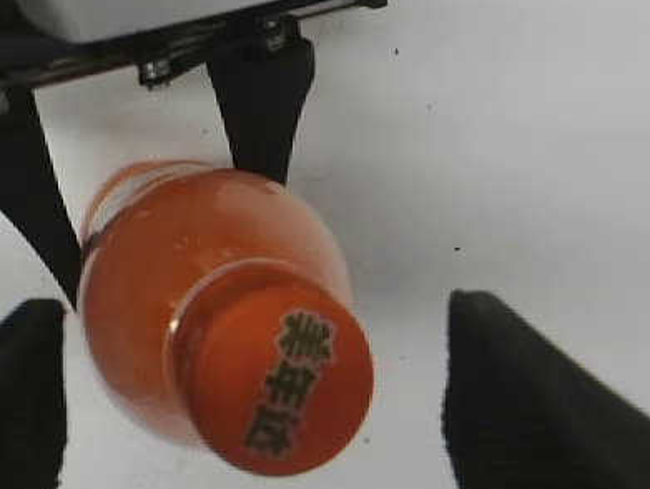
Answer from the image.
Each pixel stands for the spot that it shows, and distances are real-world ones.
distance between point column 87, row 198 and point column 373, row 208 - 13.0 cm.
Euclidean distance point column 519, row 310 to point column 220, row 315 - 30.3 cm.
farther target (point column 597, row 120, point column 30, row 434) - Point column 597, row 120.
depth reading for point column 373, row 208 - 38.1 cm.
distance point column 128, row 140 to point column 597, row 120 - 22.5 cm.
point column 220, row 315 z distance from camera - 12.4 cm.
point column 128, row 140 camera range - 34.7 cm.
